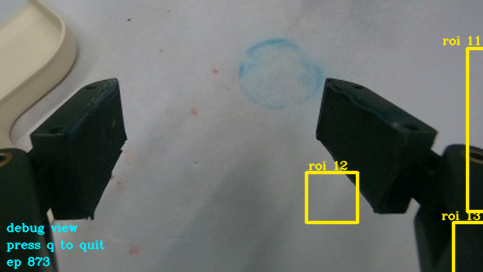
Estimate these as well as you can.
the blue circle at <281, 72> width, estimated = 44 mm
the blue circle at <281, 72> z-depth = 162 mm
